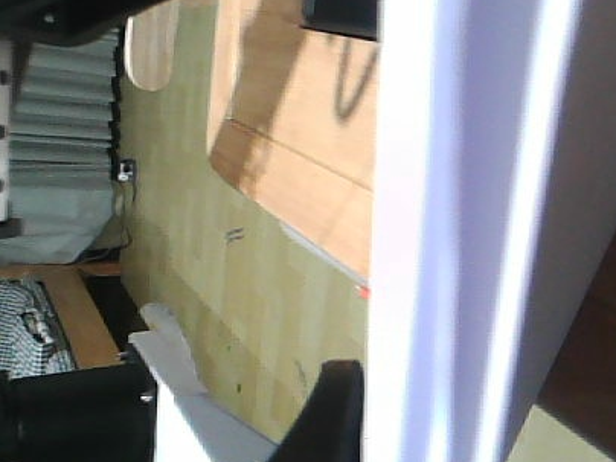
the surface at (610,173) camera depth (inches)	6.1
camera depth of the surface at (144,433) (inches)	20.7
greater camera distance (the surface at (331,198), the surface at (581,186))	surface at (331,198)
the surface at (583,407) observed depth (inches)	8.1
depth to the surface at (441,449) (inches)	3.5
